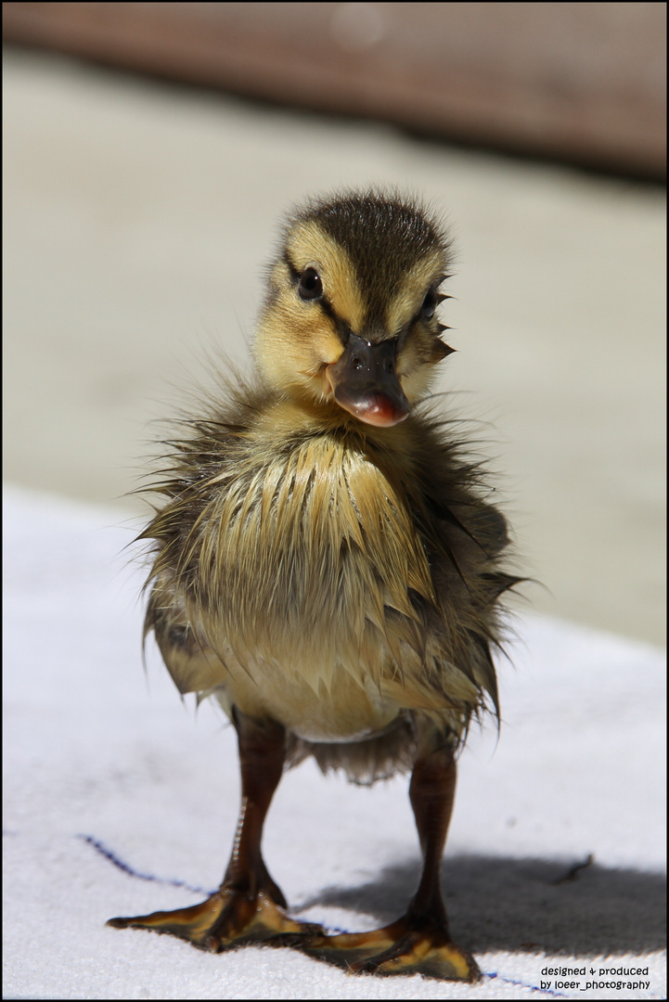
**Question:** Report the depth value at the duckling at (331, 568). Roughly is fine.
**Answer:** 30 centimeters.

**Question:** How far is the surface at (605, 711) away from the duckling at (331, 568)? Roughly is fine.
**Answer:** 16 centimeters.

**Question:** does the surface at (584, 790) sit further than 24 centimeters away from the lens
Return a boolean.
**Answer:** True

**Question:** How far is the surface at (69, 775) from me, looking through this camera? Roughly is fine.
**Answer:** 39 centimeters.

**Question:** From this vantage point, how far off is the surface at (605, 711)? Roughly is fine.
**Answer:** 44 centimeters.

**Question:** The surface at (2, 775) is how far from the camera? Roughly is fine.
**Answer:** 39 centimeters.

